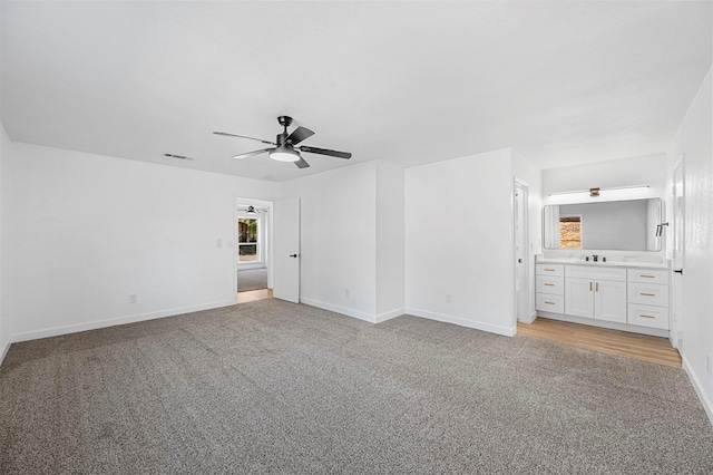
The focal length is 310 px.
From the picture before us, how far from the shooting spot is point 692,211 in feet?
8.86

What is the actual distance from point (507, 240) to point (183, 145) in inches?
169

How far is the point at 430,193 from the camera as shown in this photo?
483cm

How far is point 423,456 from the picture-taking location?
181 centimetres

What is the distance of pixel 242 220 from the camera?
11.8m

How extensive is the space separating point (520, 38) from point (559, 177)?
4.06m

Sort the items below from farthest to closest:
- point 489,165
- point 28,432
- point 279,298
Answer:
1. point 279,298
2. point 489,165
3. point 28,432

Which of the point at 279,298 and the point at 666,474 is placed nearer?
the point at 666,474

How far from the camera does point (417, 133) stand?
11.4ft

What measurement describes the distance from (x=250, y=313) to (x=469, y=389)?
3.69 metres

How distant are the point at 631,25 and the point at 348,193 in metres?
3.71

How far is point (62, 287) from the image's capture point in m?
4.09

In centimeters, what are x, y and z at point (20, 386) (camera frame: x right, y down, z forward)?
(-287, 127, 267)

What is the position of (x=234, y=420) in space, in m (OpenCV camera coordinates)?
(-0.85, 1.27, 2.17)

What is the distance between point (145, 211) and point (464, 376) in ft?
16.1

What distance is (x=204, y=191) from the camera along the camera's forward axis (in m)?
5.41

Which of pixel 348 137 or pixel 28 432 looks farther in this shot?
pixel 348 137

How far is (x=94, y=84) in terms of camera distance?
7.74 ft

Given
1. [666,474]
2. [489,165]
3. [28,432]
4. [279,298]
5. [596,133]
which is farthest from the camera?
[279,298]

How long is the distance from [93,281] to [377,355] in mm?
4021

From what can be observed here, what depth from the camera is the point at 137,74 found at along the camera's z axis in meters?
2.21

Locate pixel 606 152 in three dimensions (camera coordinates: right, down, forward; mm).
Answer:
(3340, -1138, 4172)

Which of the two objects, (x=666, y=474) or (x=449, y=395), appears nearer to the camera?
(x=666, y=474)
